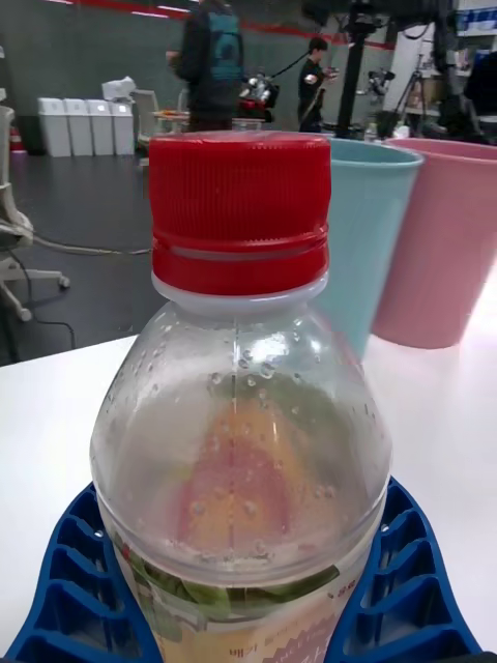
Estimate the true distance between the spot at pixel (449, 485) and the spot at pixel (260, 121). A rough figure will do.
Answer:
Close to 5.18 meters.
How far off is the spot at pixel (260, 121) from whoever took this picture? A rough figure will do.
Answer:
The camera is 4.79 meters from the spot at pixel (260, 121).
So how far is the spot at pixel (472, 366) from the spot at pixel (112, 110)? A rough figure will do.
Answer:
That's roughly 6.52 meters.
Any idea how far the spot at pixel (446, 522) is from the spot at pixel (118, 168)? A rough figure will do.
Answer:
~6.56 meters
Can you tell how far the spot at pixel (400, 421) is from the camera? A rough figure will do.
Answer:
Close to 0.39 meters.
